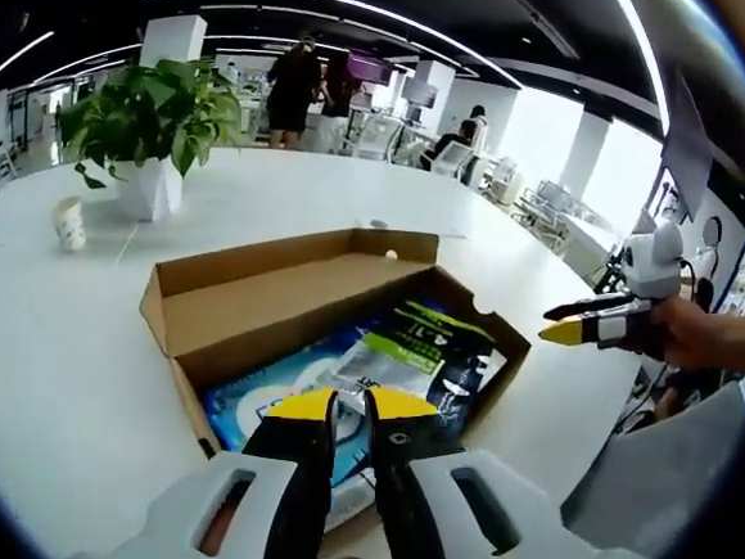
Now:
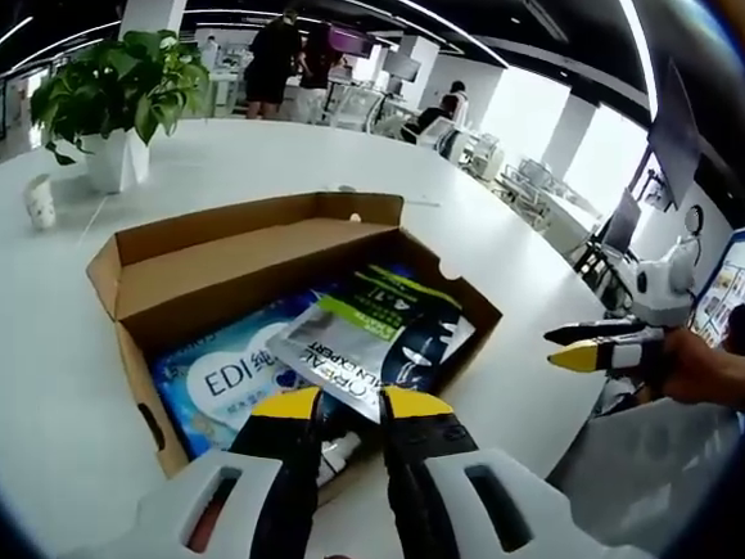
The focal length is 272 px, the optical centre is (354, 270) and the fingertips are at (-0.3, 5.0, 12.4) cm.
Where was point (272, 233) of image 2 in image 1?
[312, 269]
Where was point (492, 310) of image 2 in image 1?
[522, 341]
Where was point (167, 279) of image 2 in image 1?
[216, 316]
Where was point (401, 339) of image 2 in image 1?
[441, 372]
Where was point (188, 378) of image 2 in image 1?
[237, 411]
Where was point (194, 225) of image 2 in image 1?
[236, 260]
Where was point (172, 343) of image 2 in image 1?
[222, 377]
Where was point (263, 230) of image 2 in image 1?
[303, 266]
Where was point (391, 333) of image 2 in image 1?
[432, 367]
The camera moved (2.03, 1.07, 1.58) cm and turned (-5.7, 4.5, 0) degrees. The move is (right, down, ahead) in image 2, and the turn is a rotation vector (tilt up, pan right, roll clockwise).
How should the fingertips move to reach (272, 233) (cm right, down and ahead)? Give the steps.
In image 1: (312, 269)
Lens distortion: too large to triangulate
Estimated depth ~ 31.6 cm
Right of the camera ~ -9.8 cm
Down from the camera ~ -4.5 cm
Offset = (right, down, depth) - fingertips = (-9.8, -4.5, 31.6) - (-0.3, 5.0, 12.4) = (-9.5, -9.5, 19.2) cm
Is that point where the fingertips would close? no
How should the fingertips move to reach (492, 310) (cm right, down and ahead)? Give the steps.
In image 1: (522, 341)
Lens distortion: too large to triangulate
Estimated depth ~ 24.3 cm
Right of the camera ~ 13.7 cm
Down from the camera ~ 3.9 cm
Offset = (right, down, depth) - fingertips = (13.7, 3.9, 24.3) - (-0.3, 5.0, 12.4) = (14.0, -1.1, 11.9) cm
Is that point where the fingertips would close? no
